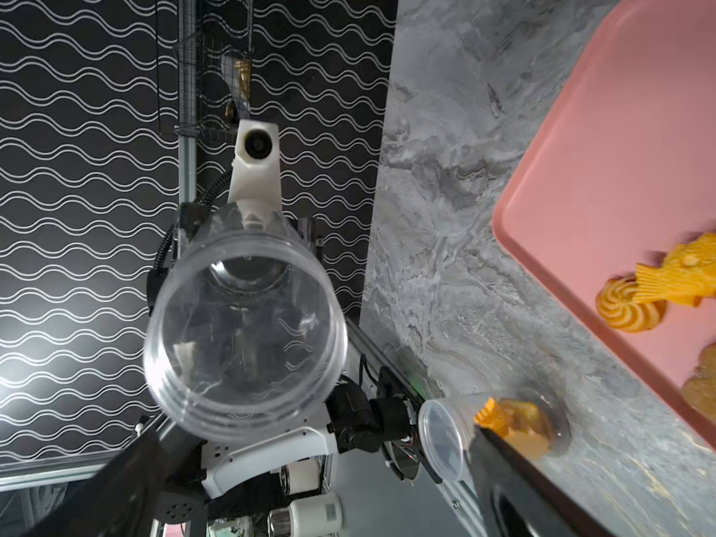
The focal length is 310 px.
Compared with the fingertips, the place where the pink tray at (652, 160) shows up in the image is higher.
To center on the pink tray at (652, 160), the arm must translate right.
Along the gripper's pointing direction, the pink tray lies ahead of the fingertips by 186 millimetres.
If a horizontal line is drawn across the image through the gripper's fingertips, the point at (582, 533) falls below it.
